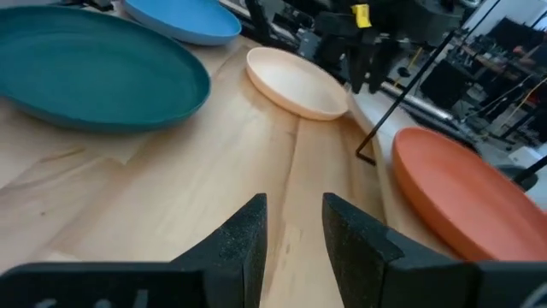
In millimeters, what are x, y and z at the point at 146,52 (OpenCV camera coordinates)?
(-148, -122, 325)

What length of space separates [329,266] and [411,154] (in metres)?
0.154

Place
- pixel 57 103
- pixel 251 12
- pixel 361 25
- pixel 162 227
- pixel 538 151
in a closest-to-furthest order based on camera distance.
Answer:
pixel 162 227 < pixel 57 103 < pixel 361 25 < pixel 251 12 < pixel 538 151

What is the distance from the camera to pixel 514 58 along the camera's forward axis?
332.8cm

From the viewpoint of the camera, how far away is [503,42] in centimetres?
365.6

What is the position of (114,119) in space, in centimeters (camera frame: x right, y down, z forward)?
(-13.9, -3.2, 24.3)

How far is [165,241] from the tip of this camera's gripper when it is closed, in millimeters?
123

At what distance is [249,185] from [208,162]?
0.145 ft

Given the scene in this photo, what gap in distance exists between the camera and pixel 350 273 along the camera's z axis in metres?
0.084

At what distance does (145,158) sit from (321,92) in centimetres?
34.1

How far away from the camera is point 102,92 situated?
0.854 ft

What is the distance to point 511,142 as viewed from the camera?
3.451m

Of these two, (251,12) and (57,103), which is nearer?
(57,103)

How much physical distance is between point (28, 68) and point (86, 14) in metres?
0.099

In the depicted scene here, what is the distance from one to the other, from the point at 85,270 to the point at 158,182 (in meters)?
0.198

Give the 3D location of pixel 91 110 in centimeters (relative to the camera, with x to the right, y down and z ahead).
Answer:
(-15.7, -4.0, 24.0)

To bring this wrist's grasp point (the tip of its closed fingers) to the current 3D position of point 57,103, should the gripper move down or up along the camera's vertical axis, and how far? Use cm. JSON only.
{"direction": "up", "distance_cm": 6.3}

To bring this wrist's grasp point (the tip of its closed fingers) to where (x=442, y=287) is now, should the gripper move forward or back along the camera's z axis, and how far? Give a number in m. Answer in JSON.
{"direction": "back", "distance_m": 0.064}

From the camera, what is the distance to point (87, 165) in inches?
8.14

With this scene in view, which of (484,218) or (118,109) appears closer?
(118,109)

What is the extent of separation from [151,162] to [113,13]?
0.957 feet

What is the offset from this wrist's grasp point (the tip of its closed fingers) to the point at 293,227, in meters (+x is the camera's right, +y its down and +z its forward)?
(0.009, 0.045, 0.138)

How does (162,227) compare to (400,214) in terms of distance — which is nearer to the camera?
(162,227)

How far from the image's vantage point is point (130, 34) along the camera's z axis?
323 millimetres

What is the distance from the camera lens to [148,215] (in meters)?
0.199

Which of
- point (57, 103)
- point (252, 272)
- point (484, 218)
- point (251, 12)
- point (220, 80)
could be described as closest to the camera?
point (252, 272)

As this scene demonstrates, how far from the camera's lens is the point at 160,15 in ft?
1.442
